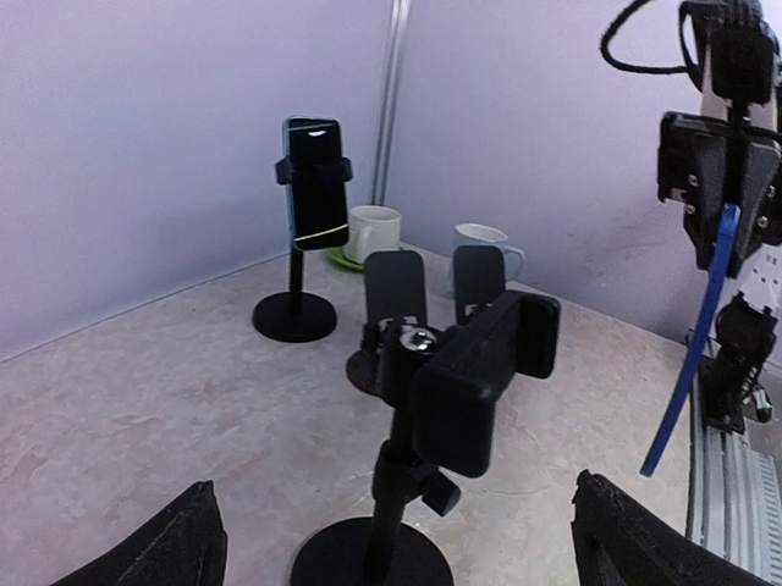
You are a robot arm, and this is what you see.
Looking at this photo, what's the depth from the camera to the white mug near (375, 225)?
71.4 centimetres
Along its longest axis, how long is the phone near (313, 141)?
14.3 centimetres
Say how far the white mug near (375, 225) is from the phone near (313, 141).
28.6 centimetres
